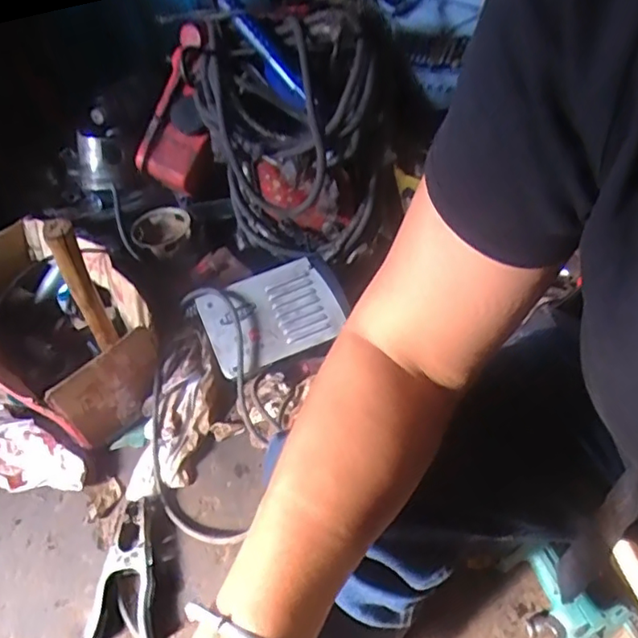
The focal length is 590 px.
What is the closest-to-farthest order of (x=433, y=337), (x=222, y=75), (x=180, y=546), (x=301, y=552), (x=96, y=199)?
(x=301, y=552) → (x=433, y=337) → (x=180, y=546) → (x=222, y=75) → (x=96, y=199)

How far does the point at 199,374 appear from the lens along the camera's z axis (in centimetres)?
92.7

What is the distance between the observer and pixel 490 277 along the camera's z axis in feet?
0.887

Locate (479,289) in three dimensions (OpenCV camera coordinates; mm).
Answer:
(76, -14, 275)

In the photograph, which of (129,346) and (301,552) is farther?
(129,346)

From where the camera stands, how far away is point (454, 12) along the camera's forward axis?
2.876 ft

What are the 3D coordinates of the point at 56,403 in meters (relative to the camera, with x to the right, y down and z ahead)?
(-0.371, 0.120, 0.837)

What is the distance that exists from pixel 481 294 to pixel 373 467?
4.06 inches

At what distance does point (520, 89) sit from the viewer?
212mm

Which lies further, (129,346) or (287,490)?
(129,346)

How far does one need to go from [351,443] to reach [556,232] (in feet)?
0.461

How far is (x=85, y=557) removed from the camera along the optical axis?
832mm

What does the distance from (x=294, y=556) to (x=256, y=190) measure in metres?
0.840

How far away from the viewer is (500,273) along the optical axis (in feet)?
0.882

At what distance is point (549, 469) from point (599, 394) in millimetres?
151

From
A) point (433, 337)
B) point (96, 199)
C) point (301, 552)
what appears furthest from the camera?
point (96, 199)

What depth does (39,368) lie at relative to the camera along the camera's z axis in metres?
1.019

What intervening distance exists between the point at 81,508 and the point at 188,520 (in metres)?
0.173

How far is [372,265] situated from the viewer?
105.8cm

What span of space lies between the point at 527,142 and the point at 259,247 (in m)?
0.861

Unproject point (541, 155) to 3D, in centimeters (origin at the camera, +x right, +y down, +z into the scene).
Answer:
(8.2, -6.0, 21.8)

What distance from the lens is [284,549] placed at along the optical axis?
27.6cm

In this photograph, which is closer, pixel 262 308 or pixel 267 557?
pixel 267 557
